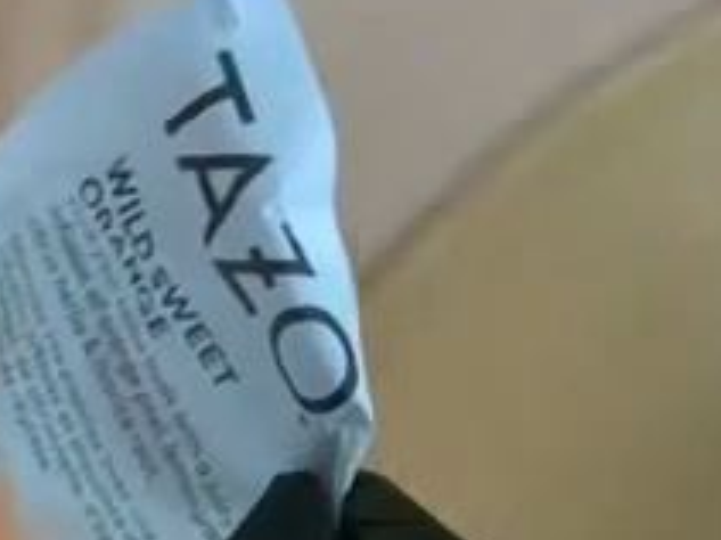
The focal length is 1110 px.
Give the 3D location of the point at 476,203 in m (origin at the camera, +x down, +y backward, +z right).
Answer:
(-0.010, -0.176, 0.017)

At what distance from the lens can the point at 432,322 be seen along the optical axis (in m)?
0.175

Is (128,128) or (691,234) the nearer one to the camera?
(128,128)

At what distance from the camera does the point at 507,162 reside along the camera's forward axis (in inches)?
6.98

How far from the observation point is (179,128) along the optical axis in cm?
11.9

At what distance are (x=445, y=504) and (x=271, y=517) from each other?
87 mm

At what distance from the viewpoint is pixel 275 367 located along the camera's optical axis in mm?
116

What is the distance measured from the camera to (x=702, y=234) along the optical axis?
0.595ft

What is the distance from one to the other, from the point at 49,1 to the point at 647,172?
9.6 cm

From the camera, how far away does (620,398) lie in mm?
179

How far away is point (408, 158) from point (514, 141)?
0.055 ft

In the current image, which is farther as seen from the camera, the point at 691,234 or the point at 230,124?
the point at 691,234

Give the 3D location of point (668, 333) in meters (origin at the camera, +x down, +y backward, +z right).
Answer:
(0.010, -0.181, 0.048)

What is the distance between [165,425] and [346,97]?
7.2 cm

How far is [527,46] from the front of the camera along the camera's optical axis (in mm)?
178

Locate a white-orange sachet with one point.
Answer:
[97,319]

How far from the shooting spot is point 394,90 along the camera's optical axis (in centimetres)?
17.5
